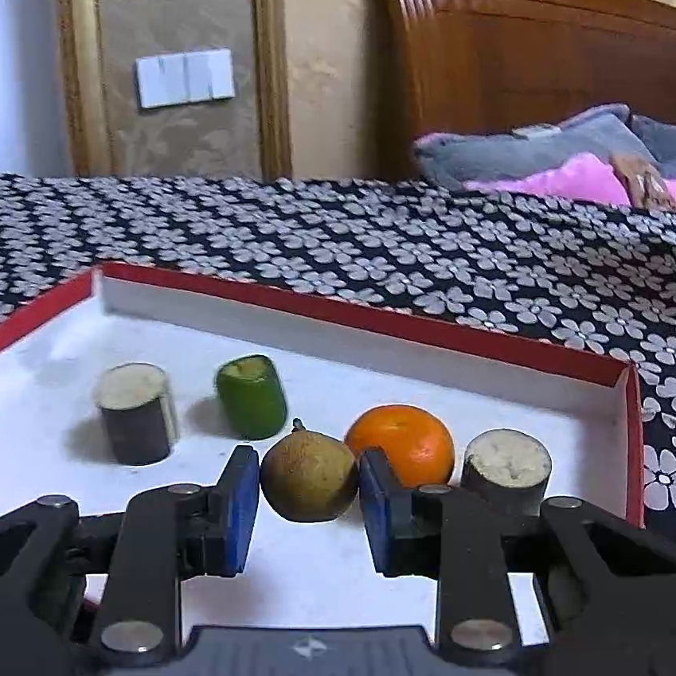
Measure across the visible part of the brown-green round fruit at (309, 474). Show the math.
Physical size: about 2.2 cm
Opposite edges: (288, 520), (328, 436)
Apparent size = sqrt((328 - 288)^2 + (520 - 436)^2) = 93 px
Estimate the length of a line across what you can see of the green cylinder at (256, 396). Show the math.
Physical size: about 3.0 cm
Opposite edges: (221, 408), (284, 387)
Apparent size = sqrt((284 - 221)^2 + (408 - 387)^2) = 66 px
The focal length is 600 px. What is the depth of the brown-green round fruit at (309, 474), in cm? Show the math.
Depth = focal length * physical size / apparent size = 600 * 2.2 / 93 = 14.2 cm
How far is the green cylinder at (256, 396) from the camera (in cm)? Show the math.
Depth = focal length * physical size / apparent size = 600 * 3.0 / 66 = 27.3 cm
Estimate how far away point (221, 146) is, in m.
1.06
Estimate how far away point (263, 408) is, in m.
0.26
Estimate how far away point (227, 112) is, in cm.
103.9
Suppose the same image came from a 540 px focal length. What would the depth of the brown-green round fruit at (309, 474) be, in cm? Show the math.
Depth = focal length * physical size / apparent size = 540 * 2.2 / 93 = 12.8 cm
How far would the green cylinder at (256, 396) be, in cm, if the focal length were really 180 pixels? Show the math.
Depth = focal length * physical size / apparent size = 180 * 3.0 / 66 = 8.2 cm
